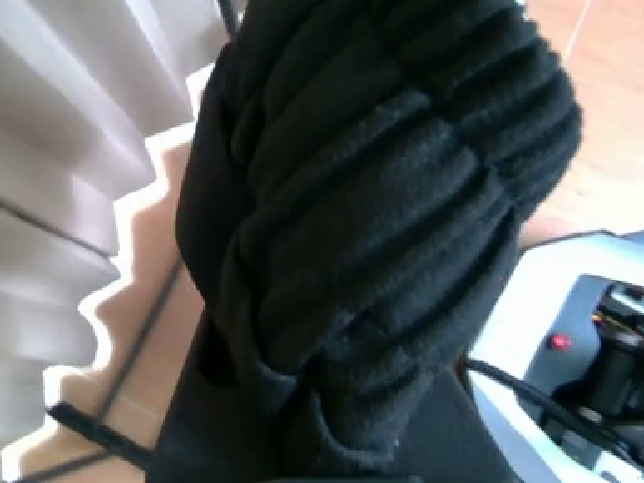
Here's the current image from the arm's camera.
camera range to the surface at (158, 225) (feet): 4.3
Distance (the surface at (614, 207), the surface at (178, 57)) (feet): 3.5
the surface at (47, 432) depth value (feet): 4.0
